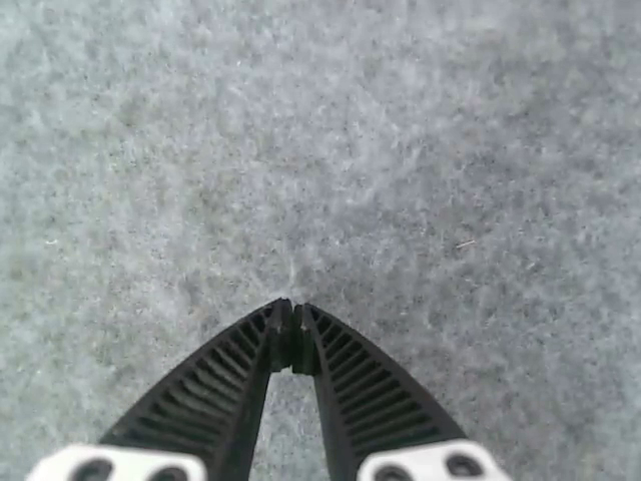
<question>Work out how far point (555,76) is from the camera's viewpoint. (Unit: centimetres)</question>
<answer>Somewhere near 14.7 centimetres.</answer>
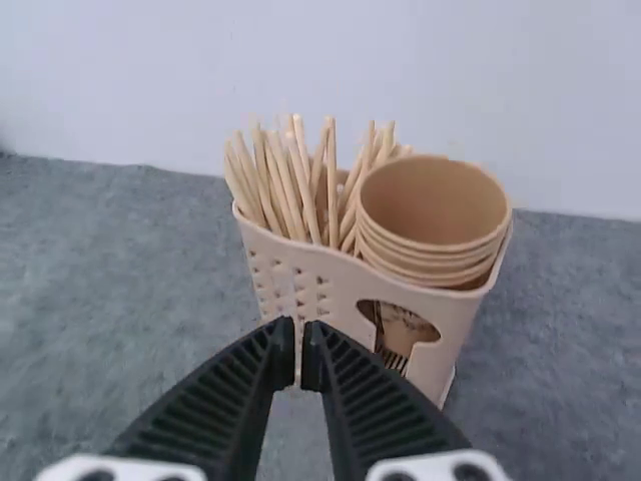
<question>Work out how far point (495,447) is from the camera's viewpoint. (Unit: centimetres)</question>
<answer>Somewhere near 30.7 centimetres.</answer>
